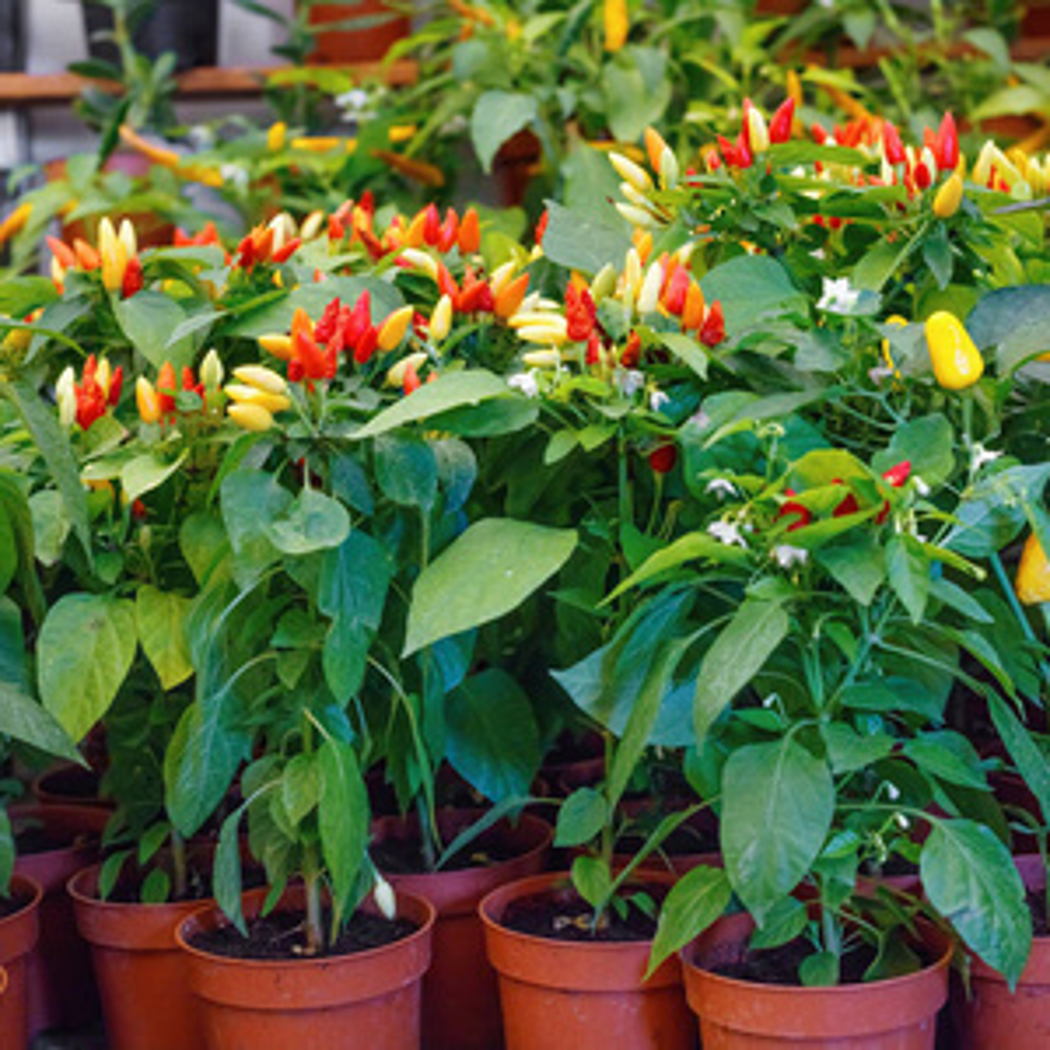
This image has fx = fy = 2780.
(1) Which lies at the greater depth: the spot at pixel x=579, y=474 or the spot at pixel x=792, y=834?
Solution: the spot at pixel x=579, y=474
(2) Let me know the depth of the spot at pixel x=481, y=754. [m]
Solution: 1.5 m
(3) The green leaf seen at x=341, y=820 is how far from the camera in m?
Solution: 1.4 m
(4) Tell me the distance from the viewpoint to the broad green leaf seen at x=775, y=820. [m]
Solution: 1.3 m
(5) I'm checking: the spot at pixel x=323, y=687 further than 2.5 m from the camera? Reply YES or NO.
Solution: NO
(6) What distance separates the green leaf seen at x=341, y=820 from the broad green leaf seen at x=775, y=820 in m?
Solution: 0.2 m
